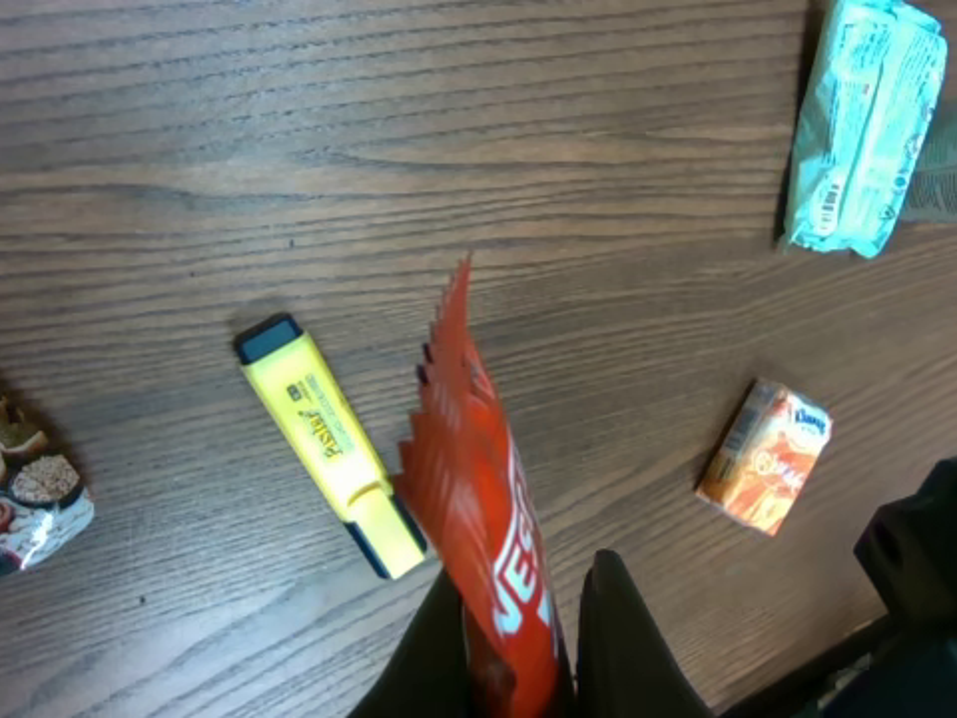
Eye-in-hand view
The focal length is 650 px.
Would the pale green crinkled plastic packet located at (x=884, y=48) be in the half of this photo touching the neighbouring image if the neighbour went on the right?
Yes
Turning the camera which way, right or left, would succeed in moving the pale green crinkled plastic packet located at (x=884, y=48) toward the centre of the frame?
Right
